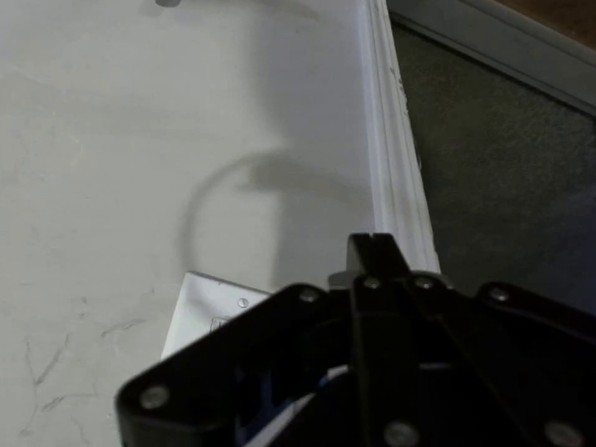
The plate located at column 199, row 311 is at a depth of 0.290 m.
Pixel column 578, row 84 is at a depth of 1.399 m.
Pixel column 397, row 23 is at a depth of 1.312 m.
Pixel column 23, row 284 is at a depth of 0.263 m.
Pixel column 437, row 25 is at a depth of 1.306 m.
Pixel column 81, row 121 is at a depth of 0.355 m.
